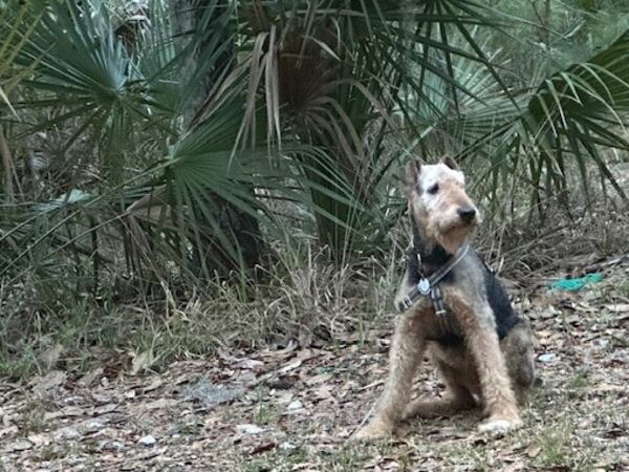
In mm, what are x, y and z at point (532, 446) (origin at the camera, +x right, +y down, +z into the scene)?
(882, 852, 4469)

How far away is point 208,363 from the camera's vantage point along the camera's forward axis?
7074mm

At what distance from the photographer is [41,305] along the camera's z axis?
812cm

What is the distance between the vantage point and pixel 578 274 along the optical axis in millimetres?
8117

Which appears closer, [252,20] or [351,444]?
[351,444]

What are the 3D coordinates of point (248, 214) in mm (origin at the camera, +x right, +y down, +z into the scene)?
(-474, -155, 7977)

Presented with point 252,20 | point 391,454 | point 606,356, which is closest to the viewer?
point 391,454

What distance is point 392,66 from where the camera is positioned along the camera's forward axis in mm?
7793

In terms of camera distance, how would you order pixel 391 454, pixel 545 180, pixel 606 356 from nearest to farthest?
pixel 391 454 → pixel 606 356 → pixel 545 180

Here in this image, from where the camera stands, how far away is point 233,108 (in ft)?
24.6

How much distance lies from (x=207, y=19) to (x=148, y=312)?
209cm

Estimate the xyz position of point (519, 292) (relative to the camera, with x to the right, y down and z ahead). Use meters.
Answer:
(1.45, 0.40, 7.81)

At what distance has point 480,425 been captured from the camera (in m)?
4.95

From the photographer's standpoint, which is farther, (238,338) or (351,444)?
(238,338)

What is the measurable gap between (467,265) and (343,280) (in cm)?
250

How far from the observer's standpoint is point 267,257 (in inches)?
325

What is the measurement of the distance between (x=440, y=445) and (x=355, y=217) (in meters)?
3.27

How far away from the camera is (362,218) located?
7.93 meters

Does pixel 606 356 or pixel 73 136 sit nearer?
pixel 606 356

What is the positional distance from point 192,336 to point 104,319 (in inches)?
34.6

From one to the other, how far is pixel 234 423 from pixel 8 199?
3290mm

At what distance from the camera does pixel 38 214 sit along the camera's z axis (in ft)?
26.7

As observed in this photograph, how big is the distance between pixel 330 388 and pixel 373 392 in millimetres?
322
